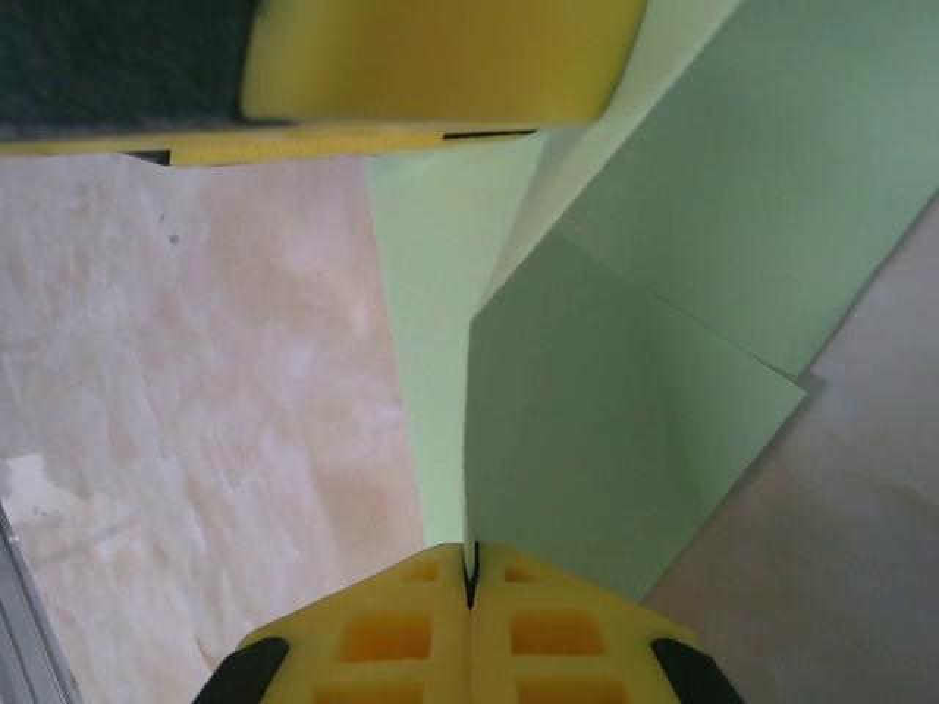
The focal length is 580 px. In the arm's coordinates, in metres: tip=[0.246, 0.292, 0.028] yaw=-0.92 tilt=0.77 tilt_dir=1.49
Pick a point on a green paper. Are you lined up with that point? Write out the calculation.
Green paper: at (614, 417)
Spot straight below the gripper: (525, 550)
Gap right in the image ≈ 0.017 m
Gap up in the image ≈ 0.025 m
Image right, in the arm's axes = (cos(yaw), sin(yaw)) = (cos(-0.92), sin(-0.92)) = (0.606, -0.796)
Image up, in the arm's axes = (-sin(yaw), cos(yaw)) = (0.796, 0.606)
Move = gap right × image right + gap up × image up = 0.017 × (0.606, -0.796) + 0.025 × (0.796, 0.606) = (0.030, 0.002) m
Goal = tip + move = (0.246, 0.292) + (0.030, 0.002) = (0.276, 0.294) m
Length of the move = √(0.030² + 0.002²) = 0.030 m
Lined up (within 0.02 m)? 0.030 ≥ 0.02, so no
